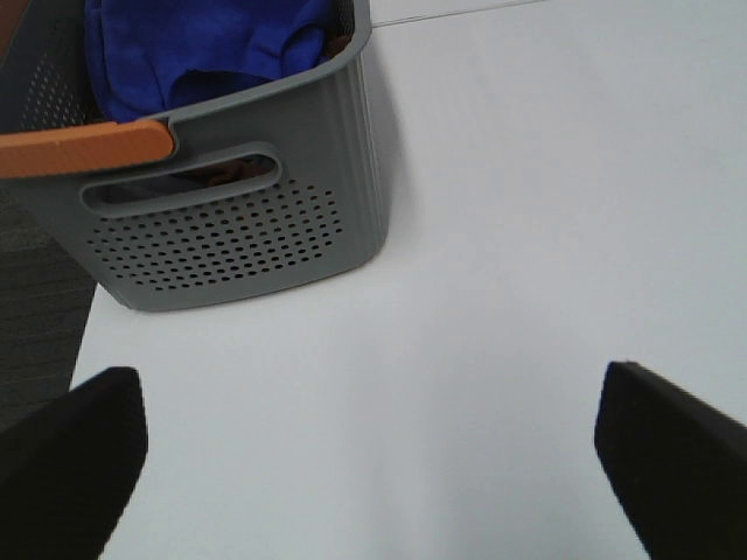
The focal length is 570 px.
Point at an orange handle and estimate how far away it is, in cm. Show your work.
Position in the image: (82, 149)
Opposite edges: (83, 126), (89, 172)
Span in the image = √((89 − 83)² + (172 − 126)²) = 46 px
Physical span ≈ 2.6 cm
Distance from the camera = focal length × physical span ÷ span in the image = 570 × 2.6 ÷ 46 = 32.2 cm
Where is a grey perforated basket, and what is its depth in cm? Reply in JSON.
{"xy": [234, 232], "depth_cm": 39.6}
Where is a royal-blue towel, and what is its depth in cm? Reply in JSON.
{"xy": [200, 47], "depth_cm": 56.2}
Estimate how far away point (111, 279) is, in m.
0.427
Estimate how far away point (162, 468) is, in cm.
39.3
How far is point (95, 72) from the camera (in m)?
0.513
